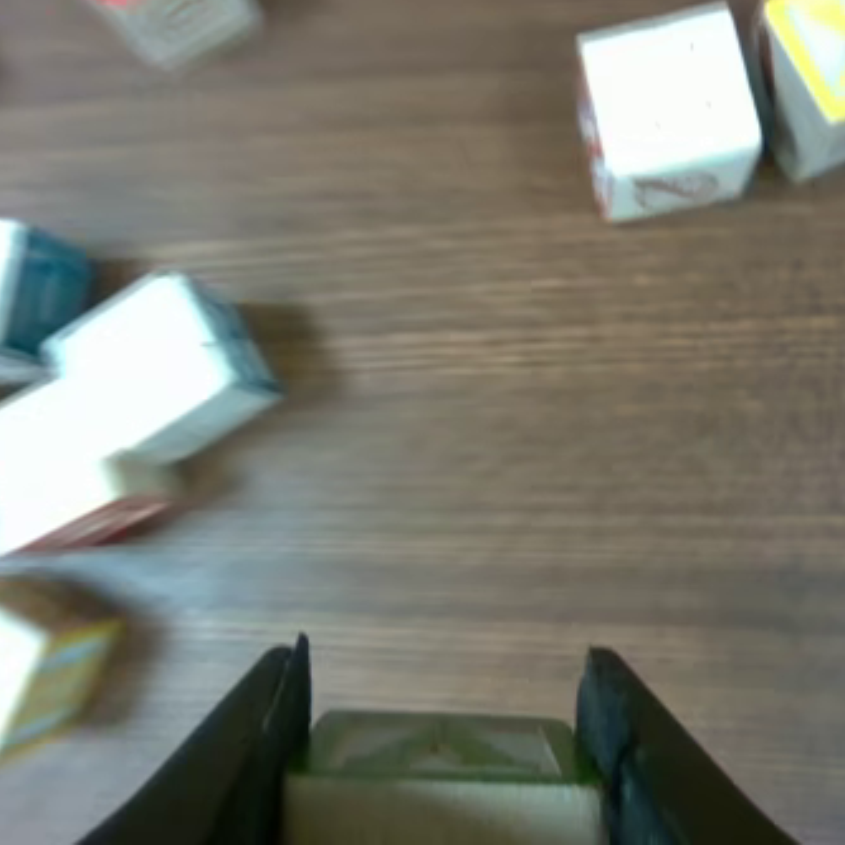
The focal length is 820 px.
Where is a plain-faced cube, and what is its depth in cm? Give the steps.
Pixel: (671, 112)
Endpoints: (647, 22), (688, 209)
Size in the image = sqrt((688 - 647)^2 + (209 - 22)^2) = 191 px
Actual size: about 4.2 cm
Distance = focal length * actual size / size in the image = 820 * 4.2 / 191 = 18.0 cm
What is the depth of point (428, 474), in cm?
19.5
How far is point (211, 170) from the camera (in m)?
0.217
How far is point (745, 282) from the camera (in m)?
0.191
